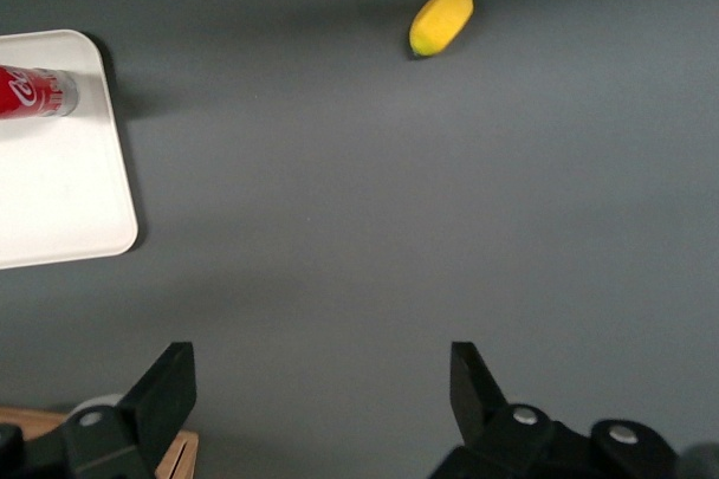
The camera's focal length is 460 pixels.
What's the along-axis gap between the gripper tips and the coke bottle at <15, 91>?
27.9 cm
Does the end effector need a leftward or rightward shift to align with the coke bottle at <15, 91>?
Left
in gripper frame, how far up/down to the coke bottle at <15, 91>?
Up by 11.5 cm
